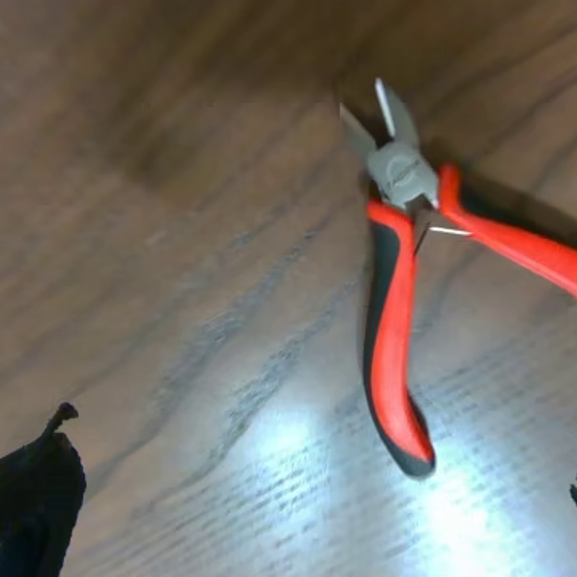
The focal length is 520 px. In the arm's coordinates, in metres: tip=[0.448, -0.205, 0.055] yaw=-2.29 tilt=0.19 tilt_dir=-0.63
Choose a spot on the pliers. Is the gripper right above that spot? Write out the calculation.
Pliers: at (414, 185)
Spot straight below the gripper: (329, 354)
Gap right in the picture ≈ 0.021 m
Gap up in the picture ≈ 0.050 m
Picture right, in the arm's axes = (cos(yaw), sin(yaw)) = (cos(-2.29), sin(-2.29)) = (-0.659, -0.752)
Picture up, in the arm's axes = (-sin(yaw), cos(yaw)) = (0.752, -0.659)
Move = gap right × picture right + gap up × picture up = 0.021 × (-0.659, -0.752) + 0.050 × (0.752, -0.659) = (0.024, -0.049) m
New position = tip + move = (0.448, -0.205) + (0.024, -0.049) = (0.472, -0.254) m
Length of the move = √(0.024² + (-0.049)²) = 0.055 m
Lined up (within 0.02 m)? 0.055 ≥ 0.02, so no
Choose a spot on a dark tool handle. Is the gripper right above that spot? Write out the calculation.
Dark tool handle: at (391, 290)
Spot straight below the gripper: (329, 354)
Gap right in the picture ≈ 0.017 m
Gap up in the picture ≈ 0.023 m
Picture right, in the arm's axes = (cos(yaw), sin(yaw)) = (cos(-2.29), sin(-2.29)) = (-0.659, -0.752)
Picture up, in the arm's axes = (-sin(yaw), cos(yaw)) = (0.752, -0.659)
Move = gap right × picture right + gap up × picture up = 0.017 × (-0.659, -0.752) + 0.023 × (0.752, -0.659) = (0.006, -0.028) m
New position = tip + move = (0.448, -0.205) + (0.006, -0.028) = (0.454, -0.233) m
Length of the move = √(0.006² + (-0.028)²) = 0.029 m
Lined up (within 0.02 m)? 0.029 ≥ 0.02, so no
